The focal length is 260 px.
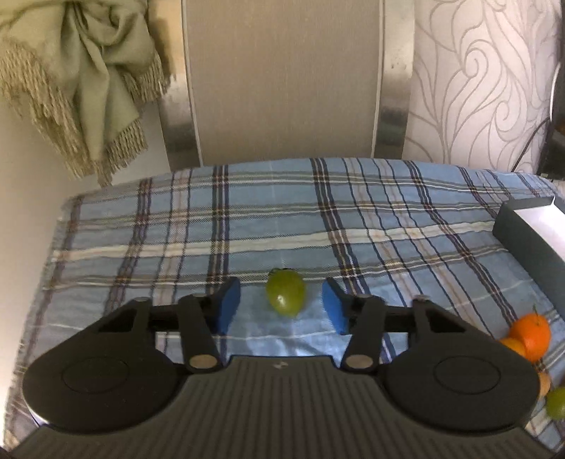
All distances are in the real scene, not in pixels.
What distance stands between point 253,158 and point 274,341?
0.316 m

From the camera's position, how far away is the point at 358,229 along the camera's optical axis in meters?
0.240

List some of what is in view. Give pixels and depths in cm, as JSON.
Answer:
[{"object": "plaid cloth", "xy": [247, 219], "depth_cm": 24.9}, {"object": "green fruit", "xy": [285, 291], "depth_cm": 16.8}]

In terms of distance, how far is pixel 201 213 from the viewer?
0.252 m

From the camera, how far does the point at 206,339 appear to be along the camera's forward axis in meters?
0.070

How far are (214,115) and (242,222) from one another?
8.27 inches

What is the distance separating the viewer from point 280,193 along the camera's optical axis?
0.266 meters

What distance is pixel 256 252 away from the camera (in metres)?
0.221

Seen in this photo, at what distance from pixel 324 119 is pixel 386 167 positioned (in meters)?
0.138

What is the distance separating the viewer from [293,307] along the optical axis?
0.168m

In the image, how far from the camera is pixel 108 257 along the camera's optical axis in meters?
0.214

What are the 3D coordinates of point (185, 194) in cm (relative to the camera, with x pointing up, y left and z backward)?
(2.9, 10.0, -26.1)

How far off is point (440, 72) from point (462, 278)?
15.97 inches

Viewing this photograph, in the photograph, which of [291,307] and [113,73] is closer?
[291,307]

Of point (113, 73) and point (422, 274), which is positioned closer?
point (422, 274)

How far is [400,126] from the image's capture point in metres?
0.379

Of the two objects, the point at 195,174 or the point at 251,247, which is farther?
the point at 195,174

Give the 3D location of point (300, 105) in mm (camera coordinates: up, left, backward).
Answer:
(174, -28, -366)
